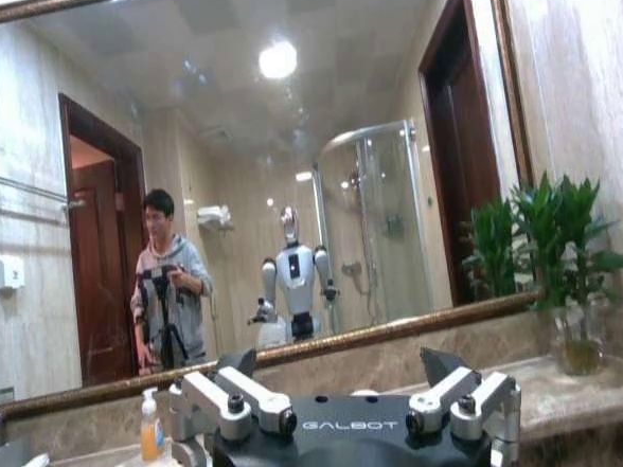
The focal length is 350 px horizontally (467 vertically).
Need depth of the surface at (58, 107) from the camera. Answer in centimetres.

194.9 centimetres

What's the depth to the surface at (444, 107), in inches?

90.5 inches

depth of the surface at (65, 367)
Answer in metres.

1.754 metres

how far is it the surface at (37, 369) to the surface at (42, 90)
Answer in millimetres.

1076 millimetres

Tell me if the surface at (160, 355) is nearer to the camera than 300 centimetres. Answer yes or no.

yes

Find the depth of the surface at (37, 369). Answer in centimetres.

160.9 centimetres

